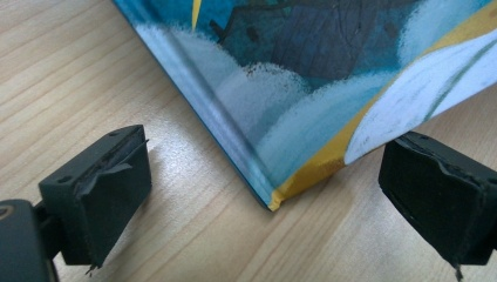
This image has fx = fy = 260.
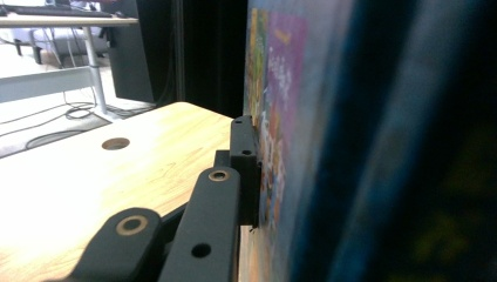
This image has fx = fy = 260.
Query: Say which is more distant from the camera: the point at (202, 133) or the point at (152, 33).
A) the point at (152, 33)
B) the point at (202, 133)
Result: A)
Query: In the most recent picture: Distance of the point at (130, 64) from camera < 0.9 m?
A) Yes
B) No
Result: B)
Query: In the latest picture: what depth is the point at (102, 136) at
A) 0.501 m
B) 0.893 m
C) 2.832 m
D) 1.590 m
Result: A)
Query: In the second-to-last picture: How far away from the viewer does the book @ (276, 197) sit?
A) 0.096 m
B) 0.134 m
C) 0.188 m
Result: A)
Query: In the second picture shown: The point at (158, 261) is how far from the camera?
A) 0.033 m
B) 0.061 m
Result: B)
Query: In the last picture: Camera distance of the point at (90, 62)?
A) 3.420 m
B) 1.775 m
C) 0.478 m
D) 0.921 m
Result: B)
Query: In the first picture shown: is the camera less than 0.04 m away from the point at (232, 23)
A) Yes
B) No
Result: B)
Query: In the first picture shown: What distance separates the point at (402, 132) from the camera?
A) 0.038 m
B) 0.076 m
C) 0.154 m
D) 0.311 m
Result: B)
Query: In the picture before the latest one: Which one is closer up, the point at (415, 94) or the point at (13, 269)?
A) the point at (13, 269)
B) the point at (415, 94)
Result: A)
